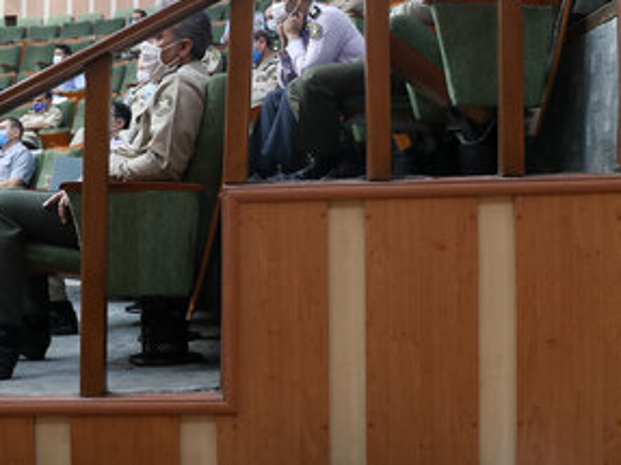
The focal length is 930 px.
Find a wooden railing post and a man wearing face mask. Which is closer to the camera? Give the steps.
Wooden railing post: at (94, 226), depth ≈ 233.1 cm
Man wearing face mask: at (53, 213), depth ≈ 277.3 cm
Depths: 233.1 < 277.3
Closer: wooden railing post
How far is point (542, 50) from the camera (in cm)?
250.3
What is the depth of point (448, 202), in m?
2.269
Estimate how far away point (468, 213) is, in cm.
226.7
